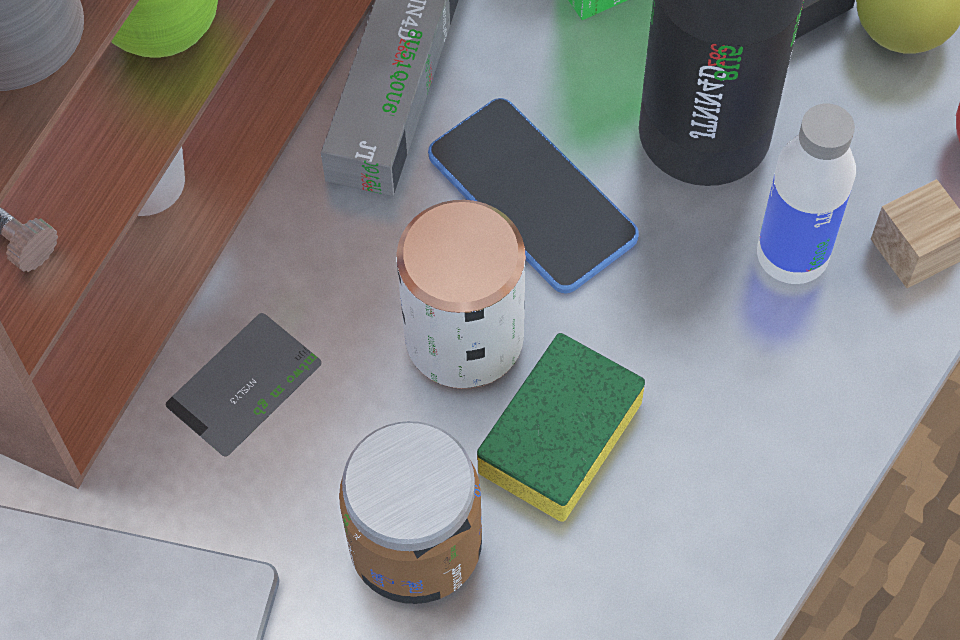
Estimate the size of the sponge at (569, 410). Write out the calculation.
True size ≈ 9.9 cm
Opposite edges: (515, 495), (604, 357)
Apparent size = √((604 − 515)² + (495 − 357)²) = 164 px
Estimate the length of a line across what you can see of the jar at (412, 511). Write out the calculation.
True size ≈ 7.6 cm
Opposite edges: (342, 515), (480, 509)
Apparent size = √((480 − 342)² + (515 − 509)²) = 138 px
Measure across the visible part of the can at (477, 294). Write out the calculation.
True size ≈ 7.2 cm
Opposite edges: (400, 294), (524, 294)
Apparent size = 524 − 400 = 124 px
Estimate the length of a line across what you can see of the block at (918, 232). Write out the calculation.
True size ≈ 5.4 cm
Opposite edges: (901, 197), (938, 271)
Apparent size = √((938 − 901)² + (271 − 197)²) = 83 px
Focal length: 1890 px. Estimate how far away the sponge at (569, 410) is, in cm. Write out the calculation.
Depth = focal length × true size ÷ apparent size = 1890 × 9.9 ÷ 164 = 114.1 cm
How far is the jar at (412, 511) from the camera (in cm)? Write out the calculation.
Depth = focal length × true size ÷ apparent size = 1890 × 7.6 ÷ 138 = 104.1 cm
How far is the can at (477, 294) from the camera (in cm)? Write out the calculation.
Depth = focal length × true size ÷ apparent size = 1890 × 7.2 ÷ 124 = 109.7 cm
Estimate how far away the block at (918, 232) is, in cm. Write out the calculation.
Depth = focal length × true size ÷ apparent size = 1890 × 5.4 ÷ 83 = 123.0 cm
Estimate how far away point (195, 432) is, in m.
1.150
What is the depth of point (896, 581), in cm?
174.0
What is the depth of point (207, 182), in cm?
122.5
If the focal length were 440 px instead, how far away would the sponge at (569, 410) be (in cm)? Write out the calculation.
Depth = focal length × true size ÷ apparent size = 440 × 9.9 ÷ 164 = 26.6 cm
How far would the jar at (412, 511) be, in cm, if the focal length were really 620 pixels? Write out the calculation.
Depth = focal length × true size ÷ apparent size = 620 × 7.6 ÷ 138 = 34.1 cm
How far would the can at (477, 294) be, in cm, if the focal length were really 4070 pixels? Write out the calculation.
Depth = focal length × true size ÷ apparent size = 4070 × 7.2 ÷ 124 = 236.3 cm
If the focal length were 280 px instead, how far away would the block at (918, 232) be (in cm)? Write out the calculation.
Depth = focal length × true size ÷ apparent size = 280 × 5.4 ÷ 83 = 18.2 cm
